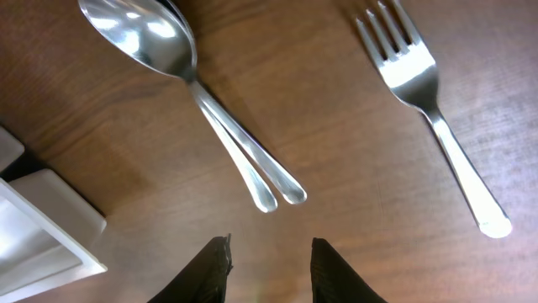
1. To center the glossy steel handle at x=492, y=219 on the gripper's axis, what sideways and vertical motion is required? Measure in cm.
16.2 centimetres to the right, 5.5 centimetres down
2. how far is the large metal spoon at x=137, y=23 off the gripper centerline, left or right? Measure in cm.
7.2 centimetres to the left
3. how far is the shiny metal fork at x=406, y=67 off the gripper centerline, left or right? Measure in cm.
7.8 centimetres to the right
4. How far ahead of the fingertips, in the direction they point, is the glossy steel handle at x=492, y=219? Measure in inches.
roughly 3.4 inches
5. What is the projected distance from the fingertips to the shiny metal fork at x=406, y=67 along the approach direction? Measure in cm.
roughly 8.6 centimetres
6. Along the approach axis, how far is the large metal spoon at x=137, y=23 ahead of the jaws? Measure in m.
roughly 0.093 metres
